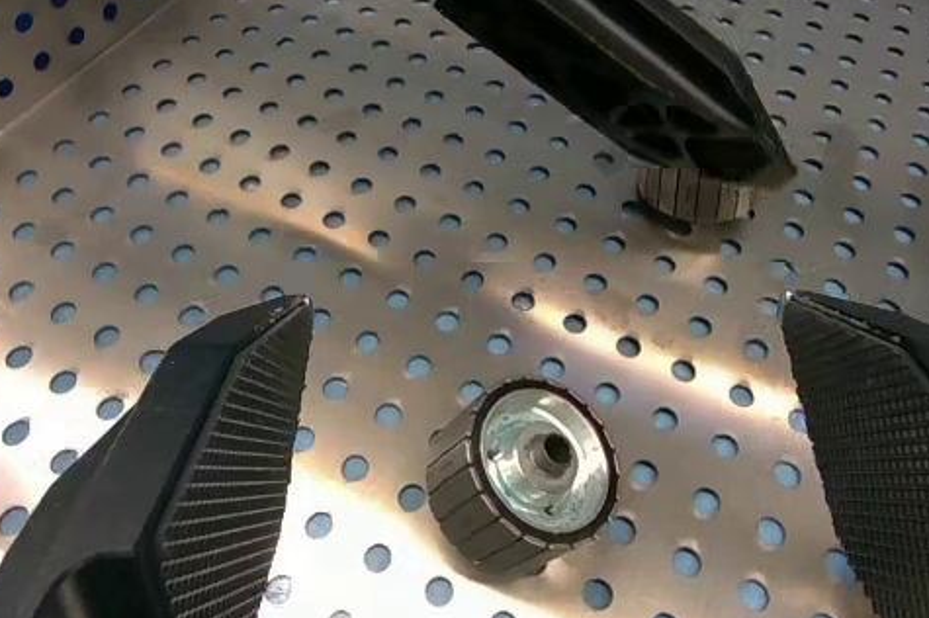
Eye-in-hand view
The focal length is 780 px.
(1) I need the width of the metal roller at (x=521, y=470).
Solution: The breadth of the metal roller at (x=521, y=470) is about 4.1 cm.
